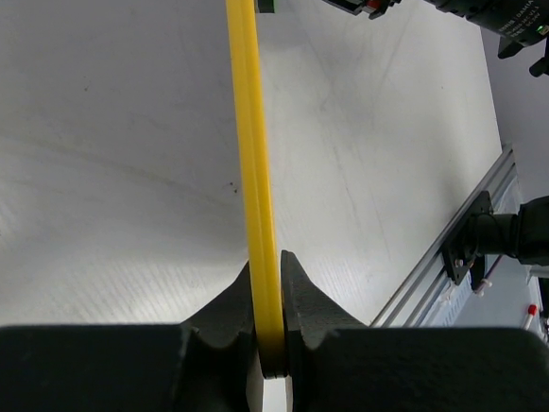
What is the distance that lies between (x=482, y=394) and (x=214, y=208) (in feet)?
0.801

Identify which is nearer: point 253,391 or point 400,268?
point 253,391

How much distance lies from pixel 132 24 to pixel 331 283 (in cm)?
26.1

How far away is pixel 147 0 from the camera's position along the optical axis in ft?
0.783

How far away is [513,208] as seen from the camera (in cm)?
76.5

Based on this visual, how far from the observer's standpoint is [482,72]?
2.115 ft

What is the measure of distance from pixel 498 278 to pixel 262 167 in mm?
746

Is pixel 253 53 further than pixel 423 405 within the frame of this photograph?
Yes

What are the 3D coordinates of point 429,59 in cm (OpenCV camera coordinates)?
(20.7, -19.6, 49.4)

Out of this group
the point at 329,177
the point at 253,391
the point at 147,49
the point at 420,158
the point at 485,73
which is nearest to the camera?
the point at 253,391

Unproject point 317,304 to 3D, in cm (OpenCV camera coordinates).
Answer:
(1.1, 2.4, 9.1)

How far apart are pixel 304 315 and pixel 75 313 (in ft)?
0.562

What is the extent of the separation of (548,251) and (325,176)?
34.6 centimetres

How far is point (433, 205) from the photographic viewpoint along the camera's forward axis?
0.498 m

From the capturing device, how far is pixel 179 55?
0.252 metres

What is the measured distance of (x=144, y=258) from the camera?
0.231 meters

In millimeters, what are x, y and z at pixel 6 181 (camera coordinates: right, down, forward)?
(-134, -12, 186)

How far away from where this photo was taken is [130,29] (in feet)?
0.757

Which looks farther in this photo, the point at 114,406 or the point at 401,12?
the point at 401,12

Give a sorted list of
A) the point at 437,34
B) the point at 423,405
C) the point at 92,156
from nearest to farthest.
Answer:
the point at 423,405, the point at 92,156, the point at 437,34

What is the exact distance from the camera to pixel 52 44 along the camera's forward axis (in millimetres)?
202

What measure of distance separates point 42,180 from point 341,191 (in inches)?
9.90

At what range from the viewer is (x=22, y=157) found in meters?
0.191
